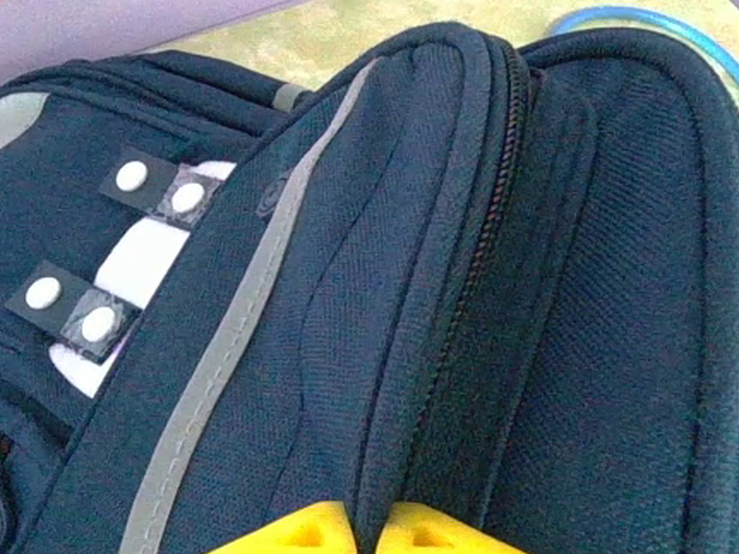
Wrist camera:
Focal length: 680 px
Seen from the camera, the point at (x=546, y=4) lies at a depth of 545 millimetres.
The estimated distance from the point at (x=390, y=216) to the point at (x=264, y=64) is 386 millimetres.
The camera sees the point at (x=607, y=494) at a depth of 91 millimetres.
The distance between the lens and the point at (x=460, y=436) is 100 millimetres.
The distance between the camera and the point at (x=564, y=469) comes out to 97 millimetres.
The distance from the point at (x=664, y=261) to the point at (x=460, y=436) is 40 millimetres.
